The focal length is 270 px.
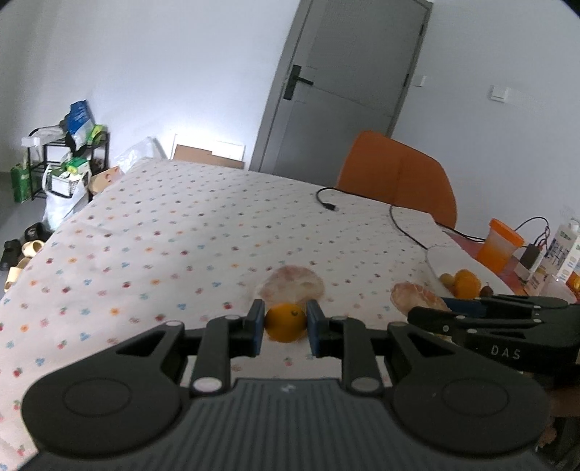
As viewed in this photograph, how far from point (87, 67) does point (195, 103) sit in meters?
0.873

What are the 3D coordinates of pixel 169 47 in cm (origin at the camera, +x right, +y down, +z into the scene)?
(-72.6, -118.8, 121.1)

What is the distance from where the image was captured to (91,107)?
127.4 cm

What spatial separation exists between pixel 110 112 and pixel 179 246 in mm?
1722

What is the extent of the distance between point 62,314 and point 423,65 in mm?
2035

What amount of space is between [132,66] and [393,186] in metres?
1.657

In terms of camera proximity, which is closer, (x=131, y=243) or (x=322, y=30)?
(x=131, y=243)

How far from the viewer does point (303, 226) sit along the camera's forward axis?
384 millimetres

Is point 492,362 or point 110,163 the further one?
point 110,163

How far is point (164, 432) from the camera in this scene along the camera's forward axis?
0.040 m

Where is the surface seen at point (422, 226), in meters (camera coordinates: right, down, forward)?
(0.303, -0.034, 0.561)

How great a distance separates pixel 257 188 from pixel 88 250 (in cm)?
30.8

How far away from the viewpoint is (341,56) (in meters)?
1.394

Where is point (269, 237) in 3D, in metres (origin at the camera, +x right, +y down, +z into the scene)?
(-0.024, -0.006, 0.333)

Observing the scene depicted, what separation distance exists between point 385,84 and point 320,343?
1911 millimetres

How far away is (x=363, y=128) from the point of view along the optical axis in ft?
5.477

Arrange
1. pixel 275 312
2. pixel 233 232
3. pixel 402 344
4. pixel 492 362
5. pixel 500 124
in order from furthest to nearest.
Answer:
pixel 500 124
pixel 233 232
pixel 275 312
pixel 402 344
pixel 492 362

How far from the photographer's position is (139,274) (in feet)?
0.701

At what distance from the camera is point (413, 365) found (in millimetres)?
63

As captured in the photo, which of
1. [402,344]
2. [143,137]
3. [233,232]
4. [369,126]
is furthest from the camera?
[369,126]

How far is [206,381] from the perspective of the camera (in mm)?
60

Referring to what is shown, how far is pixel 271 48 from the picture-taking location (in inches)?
52.35

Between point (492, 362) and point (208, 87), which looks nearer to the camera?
point (492, 362)
